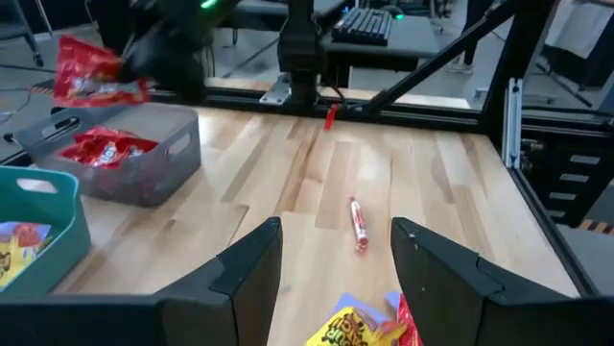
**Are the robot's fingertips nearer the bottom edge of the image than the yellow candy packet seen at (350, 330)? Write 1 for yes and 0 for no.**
0

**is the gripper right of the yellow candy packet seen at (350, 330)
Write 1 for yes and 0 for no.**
0

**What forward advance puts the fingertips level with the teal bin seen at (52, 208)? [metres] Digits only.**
0.208

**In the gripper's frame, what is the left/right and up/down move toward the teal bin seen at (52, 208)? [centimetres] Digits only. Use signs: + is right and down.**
(-29.4, 9.3)

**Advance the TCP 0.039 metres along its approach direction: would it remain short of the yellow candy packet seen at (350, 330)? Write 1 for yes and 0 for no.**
1

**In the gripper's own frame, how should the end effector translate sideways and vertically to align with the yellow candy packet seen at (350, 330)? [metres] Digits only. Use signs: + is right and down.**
(0.022, 0.145)

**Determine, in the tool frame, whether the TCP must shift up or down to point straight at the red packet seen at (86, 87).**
up

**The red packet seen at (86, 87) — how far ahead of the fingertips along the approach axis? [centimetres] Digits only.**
22.5

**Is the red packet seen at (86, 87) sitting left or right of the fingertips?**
left

